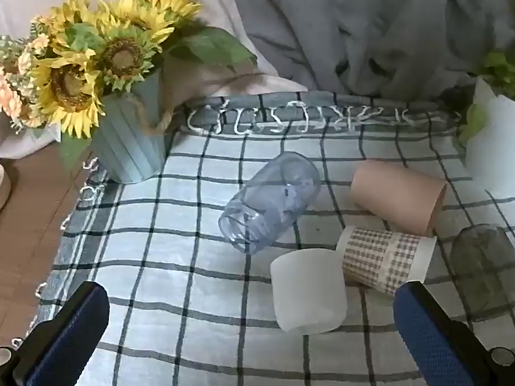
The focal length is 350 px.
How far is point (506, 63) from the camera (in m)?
0.303
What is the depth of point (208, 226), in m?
0.414
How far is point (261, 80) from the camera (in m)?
0.568
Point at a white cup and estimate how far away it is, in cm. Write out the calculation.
Location: (306, 280)
Opposite edges: (273, 297), (344, 286)
Apparent size = sqrt((344 - 273)^2 + (297 - 286)^2) = 72 px
Real size: about 6.2 cm
Distance from the camera = focal length * real size / apparent size = 350 * 6.2 / 72 = 30.1 cm
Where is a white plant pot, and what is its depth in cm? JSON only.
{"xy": [509, 148], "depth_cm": 35.4}
